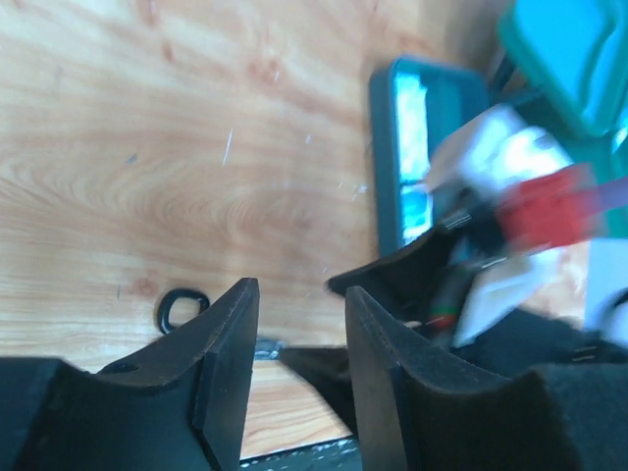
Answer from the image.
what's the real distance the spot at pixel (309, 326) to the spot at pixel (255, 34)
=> Roughly 0.216 m in a straight line.
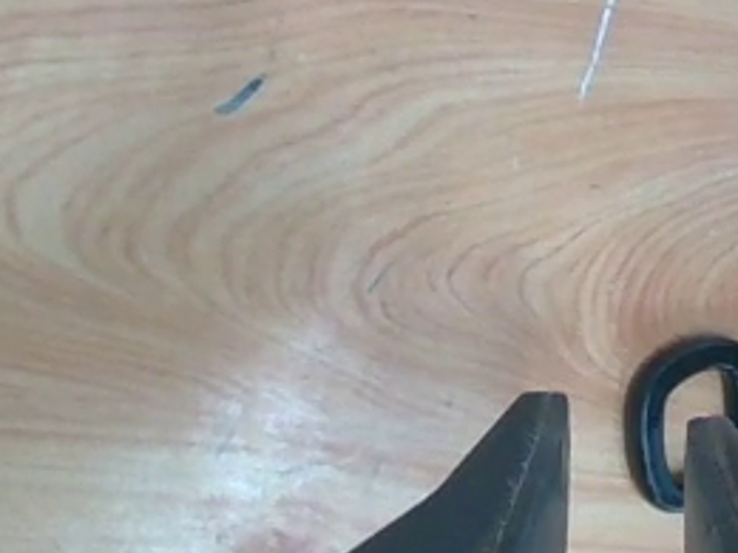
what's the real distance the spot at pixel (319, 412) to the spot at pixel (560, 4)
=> Roughly 0.080 m in a straight line.
